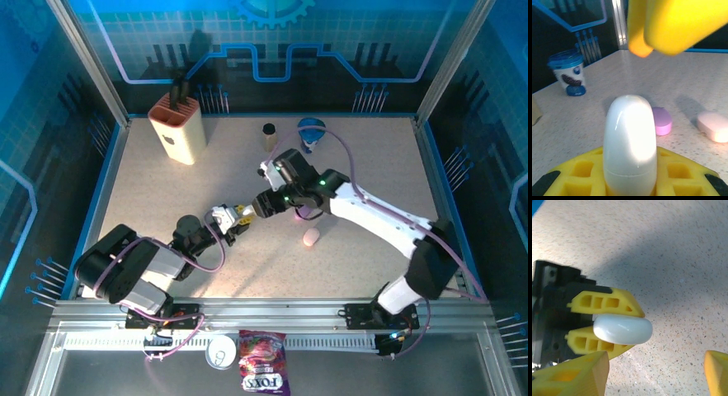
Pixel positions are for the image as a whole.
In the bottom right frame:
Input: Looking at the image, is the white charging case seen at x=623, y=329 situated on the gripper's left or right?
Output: left
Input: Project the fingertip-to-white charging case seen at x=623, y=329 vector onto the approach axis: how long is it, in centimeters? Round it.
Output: approximately 3 centimetres
